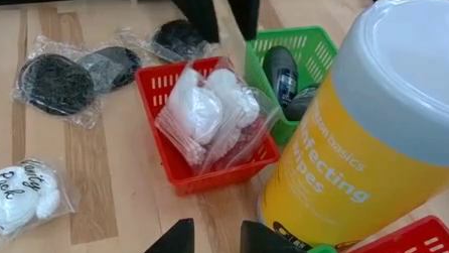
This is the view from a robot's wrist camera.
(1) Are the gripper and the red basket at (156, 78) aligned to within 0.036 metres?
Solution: no
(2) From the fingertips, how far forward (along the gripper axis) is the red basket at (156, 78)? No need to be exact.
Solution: roughly 0.30 metres
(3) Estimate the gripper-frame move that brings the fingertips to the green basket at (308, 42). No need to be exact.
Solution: right: 0.15 metres / up: 0.07 metres / forward: 0.38 metres
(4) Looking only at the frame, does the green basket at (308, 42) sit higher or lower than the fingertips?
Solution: higher
